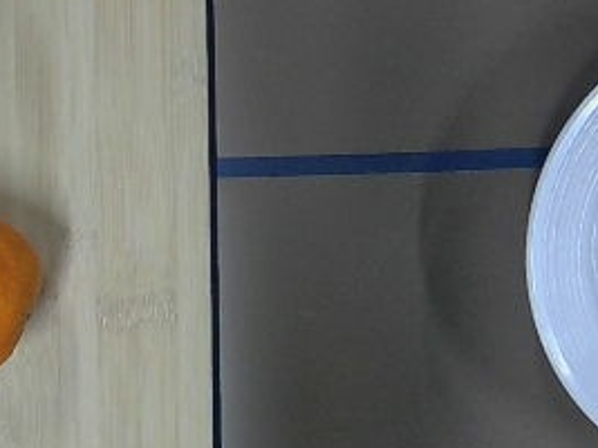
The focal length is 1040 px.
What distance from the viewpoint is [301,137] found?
51.1 cm

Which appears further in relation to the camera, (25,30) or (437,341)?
(437,341)

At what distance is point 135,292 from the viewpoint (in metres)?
0.502

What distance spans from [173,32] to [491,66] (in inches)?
6.14

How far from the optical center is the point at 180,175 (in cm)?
49.9

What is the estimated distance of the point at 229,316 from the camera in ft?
1.690

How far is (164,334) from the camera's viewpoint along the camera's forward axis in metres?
0.506

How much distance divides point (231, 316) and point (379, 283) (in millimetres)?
75

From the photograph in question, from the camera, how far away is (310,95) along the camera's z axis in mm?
509

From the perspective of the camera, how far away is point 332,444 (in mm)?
526

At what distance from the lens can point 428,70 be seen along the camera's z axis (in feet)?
1.685

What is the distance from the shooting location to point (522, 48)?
517mm

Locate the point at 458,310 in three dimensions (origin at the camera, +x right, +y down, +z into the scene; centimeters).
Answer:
(7.8, 4.3, 52.7)

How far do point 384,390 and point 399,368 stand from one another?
1.4 cm

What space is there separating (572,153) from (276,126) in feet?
0.452

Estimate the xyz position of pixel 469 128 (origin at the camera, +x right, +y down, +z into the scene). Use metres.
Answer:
(0.083, -0.047, 0.518)

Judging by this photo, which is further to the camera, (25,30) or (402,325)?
(402,325)

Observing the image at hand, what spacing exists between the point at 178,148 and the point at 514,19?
0.175 m

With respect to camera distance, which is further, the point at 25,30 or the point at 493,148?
the point at 493,148

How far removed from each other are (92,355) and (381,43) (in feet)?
0.680

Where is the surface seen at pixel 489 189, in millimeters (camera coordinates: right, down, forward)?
(93, -17, 522)
